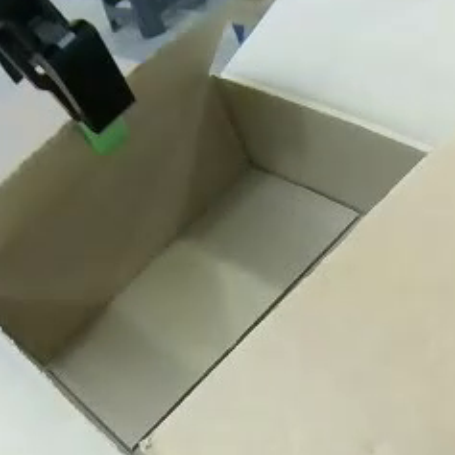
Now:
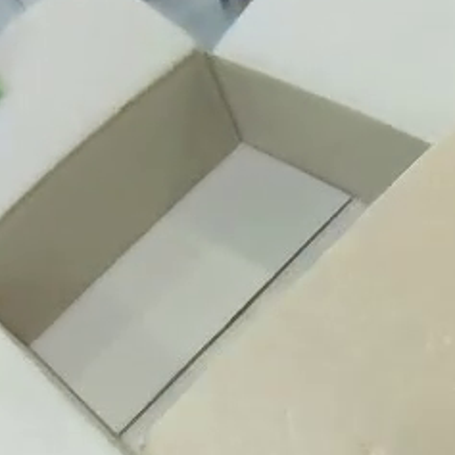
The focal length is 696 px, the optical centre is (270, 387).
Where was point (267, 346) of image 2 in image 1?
[269, 349]
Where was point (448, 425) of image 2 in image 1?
[449, 422]
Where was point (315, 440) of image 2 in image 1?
[317, 440]
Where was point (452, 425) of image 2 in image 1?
[452, 422]
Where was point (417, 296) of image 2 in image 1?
[416, 298]
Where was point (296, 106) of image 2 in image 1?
[301, 125]
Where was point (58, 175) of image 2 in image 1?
[70, 197]
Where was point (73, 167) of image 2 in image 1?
[85, 189]
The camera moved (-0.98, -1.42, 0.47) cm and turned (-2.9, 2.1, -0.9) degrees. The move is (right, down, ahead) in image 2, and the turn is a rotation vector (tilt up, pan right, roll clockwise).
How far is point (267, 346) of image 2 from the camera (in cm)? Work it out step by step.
Match in image 1: (269, 349)
Lens distortion: small
Corrected for the turn = (269, 349) rotated by (2.9, -2.1, 0.9) degrees = (244, 313)
Shift in y = 313 − 346 = -33 px
Pixels from centre = 313 − 387 = -74 px
Depth = (focal length × move down − pixels from centre × move ahead) ÷ shift = (696 × (-1.42) − (-74) × 0.47) ÷ (-33) = (-988.32 − (-34.78)) ÷ (-33) = -953.54 ÷ (-33) = 28.9 cm
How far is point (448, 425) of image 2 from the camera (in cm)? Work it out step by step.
Match in image 1: (449, 422)
Lens distortion: small
Corrected for the turn = (449, 422) rotated by (2.9, -2.1, 0.9) degrees = (422, 389)
Shift in y = 389 − 425 = -36 px
Pixels from centre = 389 − 387 = 2 px
Depth = (focal length × move down − pixels from centre × move ahead) ÷ shift = (696 × (-1.42) − 2 × 0.47) ÷ (-36) = (-988.32 − 0.94) ÷ (-36) = -989.26 ÷ (-36) = 27.5 cm
